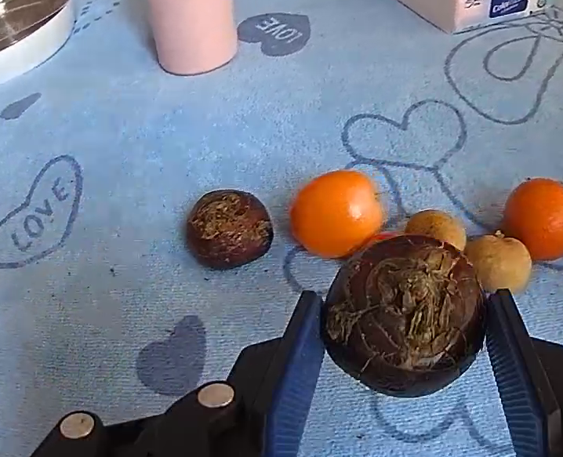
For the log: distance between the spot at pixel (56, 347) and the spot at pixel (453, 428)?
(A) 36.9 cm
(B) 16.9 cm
(B) 16.9 cm
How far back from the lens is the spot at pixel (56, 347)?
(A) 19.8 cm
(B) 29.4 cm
(A) 19.8 cm
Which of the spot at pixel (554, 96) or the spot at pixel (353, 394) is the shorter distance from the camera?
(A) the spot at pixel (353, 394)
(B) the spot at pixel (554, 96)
(A) the spot at pixel (353, 394)
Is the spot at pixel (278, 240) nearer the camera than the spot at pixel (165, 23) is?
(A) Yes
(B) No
(A) Yes
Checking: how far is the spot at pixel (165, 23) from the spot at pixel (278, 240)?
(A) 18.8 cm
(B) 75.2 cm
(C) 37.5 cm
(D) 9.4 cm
(A) 18.8 cm
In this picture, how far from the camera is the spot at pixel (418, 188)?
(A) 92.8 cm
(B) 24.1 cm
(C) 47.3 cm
(B) 24.1 cm
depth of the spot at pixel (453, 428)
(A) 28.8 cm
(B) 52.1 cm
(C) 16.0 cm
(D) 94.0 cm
(C) 16.0 cm
